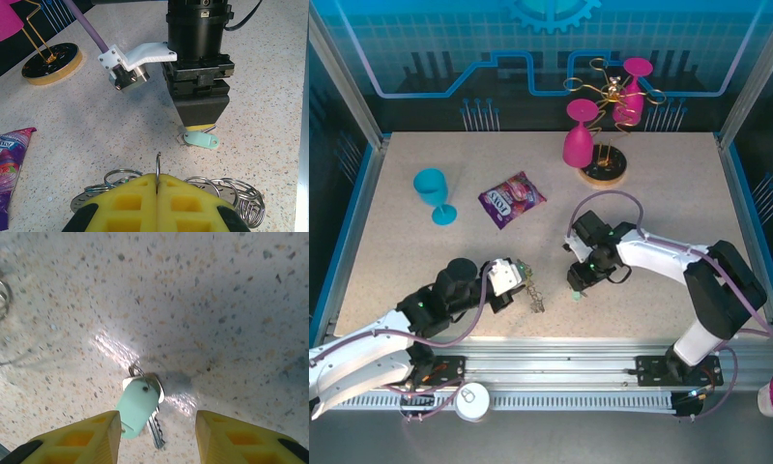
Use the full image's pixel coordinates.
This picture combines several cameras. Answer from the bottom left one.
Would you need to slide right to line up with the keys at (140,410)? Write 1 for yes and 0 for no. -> 0
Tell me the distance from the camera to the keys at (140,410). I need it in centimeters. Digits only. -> 11.6
